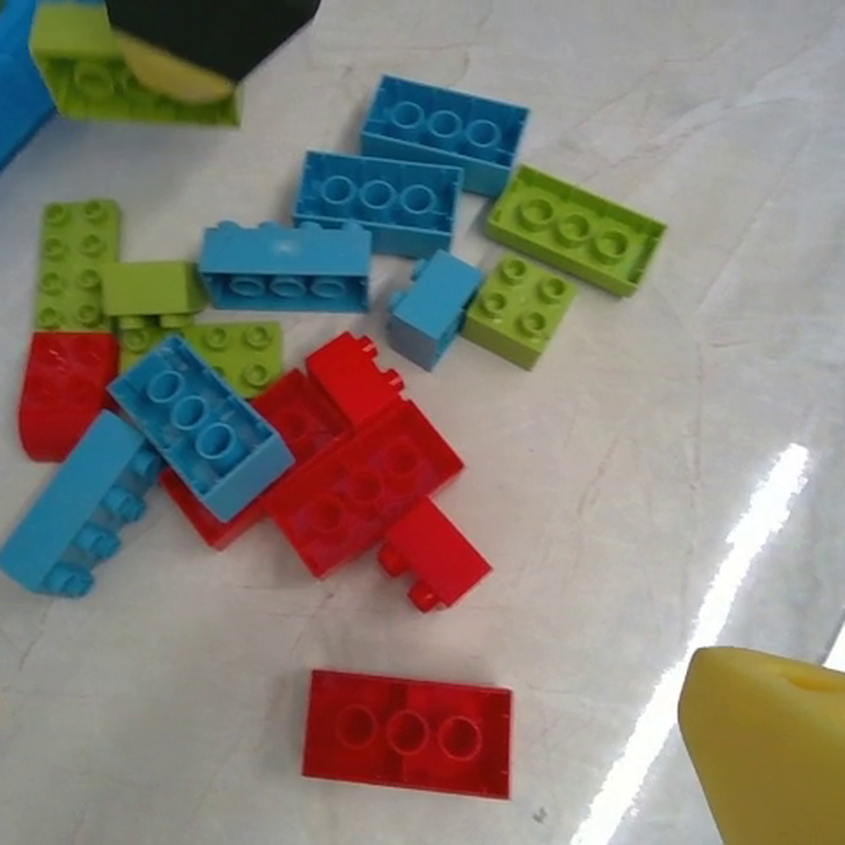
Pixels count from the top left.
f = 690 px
Taking the green brick at pixel [544, 219] as reference, the light blue lego at pixel [400, 201] appears on the left side in the photo.
direction to move the red lego at pixel [381, 731] to reach the green brick at pixel [544, 219], left or right: right
Increasing the gripper's distance from the blue brick at pixel [208, 432] requires a lateral move to the right.
In this shot, the vertical image direction of the red lego at pixel [381, 731] with respect to the blue brick at pixel [208, 432] is down.
Toward the light blue lego at pixel [400, 201], the red lego at pixel [381, 731] must move in the image in this vertical direction: up.
